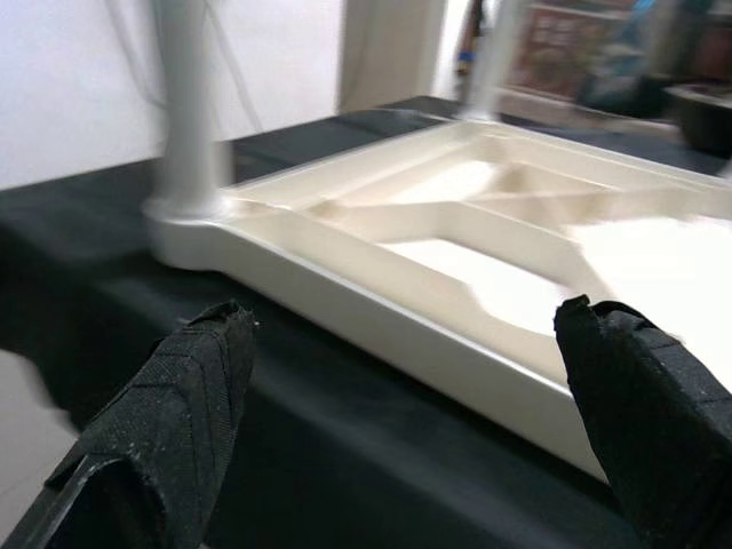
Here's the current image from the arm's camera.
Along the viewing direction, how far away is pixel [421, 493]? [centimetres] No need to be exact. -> 18 cm.
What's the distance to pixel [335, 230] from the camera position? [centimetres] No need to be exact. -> 24 cm.
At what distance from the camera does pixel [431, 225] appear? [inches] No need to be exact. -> 13 in.
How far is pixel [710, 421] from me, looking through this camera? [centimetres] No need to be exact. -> 6 cm.
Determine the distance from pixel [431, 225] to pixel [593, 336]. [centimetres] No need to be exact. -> 24 cm.
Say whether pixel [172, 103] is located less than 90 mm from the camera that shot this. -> No.
